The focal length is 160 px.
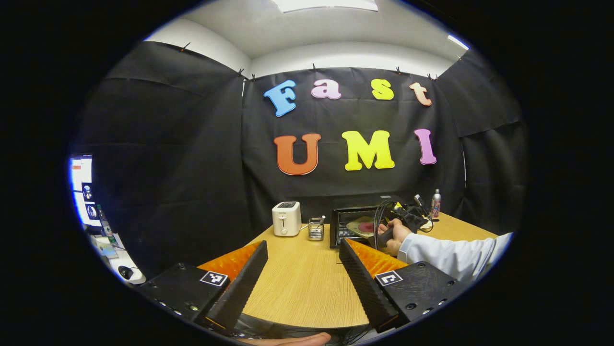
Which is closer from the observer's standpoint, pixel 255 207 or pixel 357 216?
pixel 357 216

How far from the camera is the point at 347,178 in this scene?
3.008ft

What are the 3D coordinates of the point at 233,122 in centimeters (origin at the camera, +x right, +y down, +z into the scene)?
(-51.7, -44.5, 96.5)

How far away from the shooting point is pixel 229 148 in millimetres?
921

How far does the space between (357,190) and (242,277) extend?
89.2 centimetres

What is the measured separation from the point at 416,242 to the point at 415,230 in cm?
9.4

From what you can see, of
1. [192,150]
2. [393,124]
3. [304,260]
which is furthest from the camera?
[393,124]

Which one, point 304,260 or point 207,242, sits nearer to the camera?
point 304,260

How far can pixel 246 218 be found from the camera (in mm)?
976

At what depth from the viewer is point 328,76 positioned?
38.33 inches

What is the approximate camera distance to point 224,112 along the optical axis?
88.2cm

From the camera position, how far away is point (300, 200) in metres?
0.95

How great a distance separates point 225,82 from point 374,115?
1169 millimetres

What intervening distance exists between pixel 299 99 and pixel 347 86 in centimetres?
39.3

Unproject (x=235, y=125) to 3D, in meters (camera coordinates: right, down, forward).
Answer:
(-0.505, -0.421, 0.973)

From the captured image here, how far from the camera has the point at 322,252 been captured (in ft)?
1.61

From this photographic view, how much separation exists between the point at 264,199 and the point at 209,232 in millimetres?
459

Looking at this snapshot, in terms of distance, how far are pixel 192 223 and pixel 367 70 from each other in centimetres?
176.5

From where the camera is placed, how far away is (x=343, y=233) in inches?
20.72

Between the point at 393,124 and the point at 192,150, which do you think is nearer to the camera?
the point at 192,150

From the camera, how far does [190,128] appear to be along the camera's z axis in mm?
649

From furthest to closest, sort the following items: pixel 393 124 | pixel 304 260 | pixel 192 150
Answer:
pixel 393 124 > pixel 192 150 > pixel 304 260

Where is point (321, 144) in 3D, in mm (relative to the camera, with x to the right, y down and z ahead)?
(105, -232, 954)
